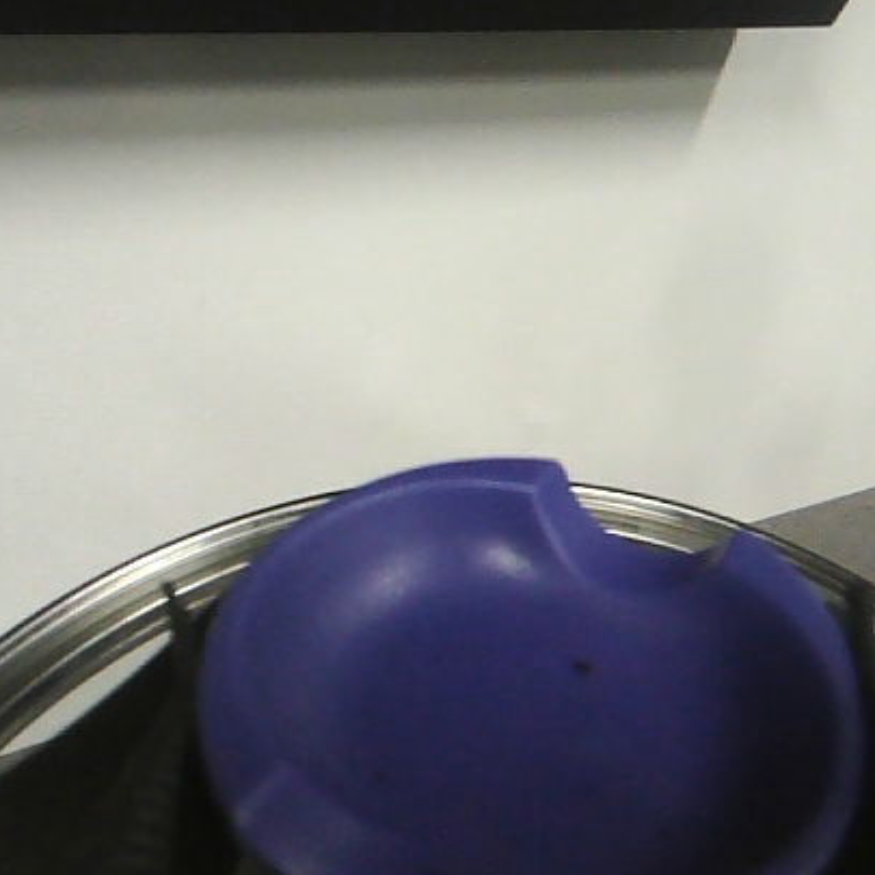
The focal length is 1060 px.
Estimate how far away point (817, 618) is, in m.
0.10
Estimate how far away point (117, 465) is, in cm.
43.8
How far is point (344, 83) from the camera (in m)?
0.43
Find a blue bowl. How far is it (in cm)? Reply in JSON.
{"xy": [482, 709], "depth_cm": 10.0}
